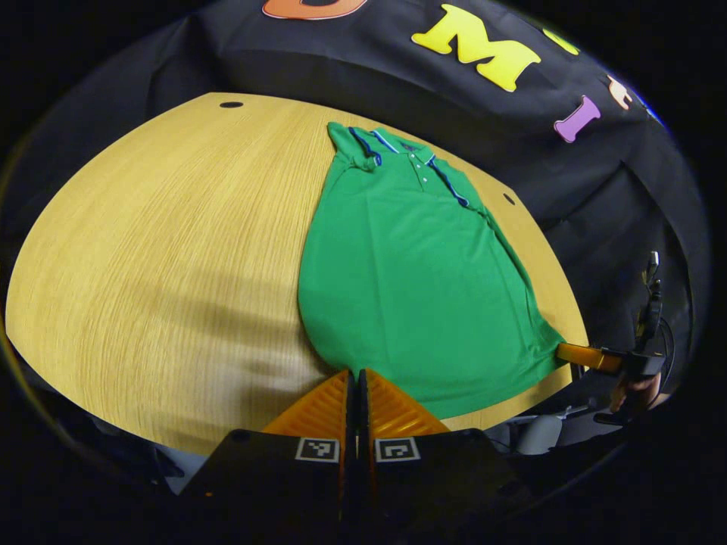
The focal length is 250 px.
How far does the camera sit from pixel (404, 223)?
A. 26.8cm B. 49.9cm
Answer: A
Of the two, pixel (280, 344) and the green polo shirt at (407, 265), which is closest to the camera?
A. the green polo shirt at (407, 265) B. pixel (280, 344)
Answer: B
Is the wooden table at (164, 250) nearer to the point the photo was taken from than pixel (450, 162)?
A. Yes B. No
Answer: A
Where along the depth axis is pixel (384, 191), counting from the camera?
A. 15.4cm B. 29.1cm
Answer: B
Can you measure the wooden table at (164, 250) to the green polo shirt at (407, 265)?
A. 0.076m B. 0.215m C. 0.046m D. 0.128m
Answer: B
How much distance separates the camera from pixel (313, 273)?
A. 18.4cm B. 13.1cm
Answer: A
